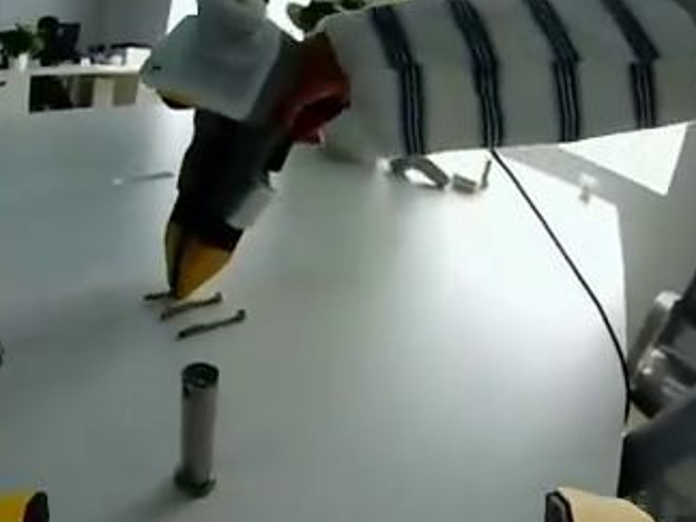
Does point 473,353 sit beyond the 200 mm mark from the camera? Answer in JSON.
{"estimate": true}

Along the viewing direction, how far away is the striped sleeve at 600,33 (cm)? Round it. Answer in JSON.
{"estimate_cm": 21}

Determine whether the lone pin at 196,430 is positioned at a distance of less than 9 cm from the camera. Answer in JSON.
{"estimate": false}

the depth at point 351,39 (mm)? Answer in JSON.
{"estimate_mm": 251}

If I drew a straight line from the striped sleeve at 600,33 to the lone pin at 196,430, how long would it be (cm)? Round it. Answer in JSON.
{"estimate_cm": 29}

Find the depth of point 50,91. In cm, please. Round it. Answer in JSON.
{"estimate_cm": 312}

